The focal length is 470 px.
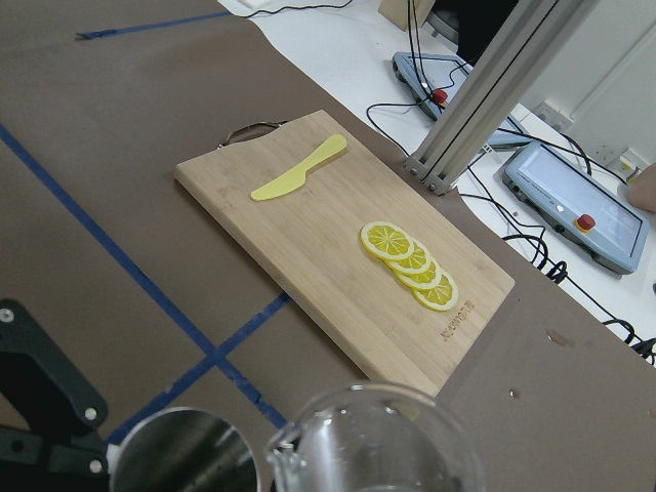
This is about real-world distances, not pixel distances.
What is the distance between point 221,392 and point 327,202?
235mm

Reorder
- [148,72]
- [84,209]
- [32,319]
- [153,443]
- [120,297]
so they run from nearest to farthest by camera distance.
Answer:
[153,443], [32,319], [120,297], [84,209], [148,72]

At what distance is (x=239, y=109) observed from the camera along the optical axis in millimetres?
590

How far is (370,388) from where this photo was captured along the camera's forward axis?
247 mm

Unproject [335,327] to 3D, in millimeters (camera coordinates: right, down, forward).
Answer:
(6, 75, 425)

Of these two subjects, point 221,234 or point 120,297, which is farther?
point 221,234

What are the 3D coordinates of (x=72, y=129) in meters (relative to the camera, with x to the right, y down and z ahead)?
(-0.256, -0.114, 0.471)

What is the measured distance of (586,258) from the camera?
869 millimetres

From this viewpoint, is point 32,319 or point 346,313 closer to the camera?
point 32,319

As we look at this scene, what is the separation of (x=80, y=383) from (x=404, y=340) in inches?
12.29

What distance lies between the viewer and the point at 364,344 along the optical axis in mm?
425

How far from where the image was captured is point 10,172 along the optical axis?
16.36 inches

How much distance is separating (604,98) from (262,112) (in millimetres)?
2102

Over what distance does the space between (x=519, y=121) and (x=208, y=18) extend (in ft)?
2.361

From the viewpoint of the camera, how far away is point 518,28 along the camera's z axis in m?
0.484

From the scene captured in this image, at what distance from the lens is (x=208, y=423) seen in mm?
167

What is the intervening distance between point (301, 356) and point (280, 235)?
121 millimetres

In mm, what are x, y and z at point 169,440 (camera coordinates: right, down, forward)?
(-55, 68, 164)

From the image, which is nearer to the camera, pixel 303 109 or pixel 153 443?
pixel 153 443

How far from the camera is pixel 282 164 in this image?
529 millimetres

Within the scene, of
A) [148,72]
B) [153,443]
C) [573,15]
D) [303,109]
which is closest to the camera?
[153,443]

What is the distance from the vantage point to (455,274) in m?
0.527

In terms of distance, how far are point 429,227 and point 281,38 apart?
591 mm
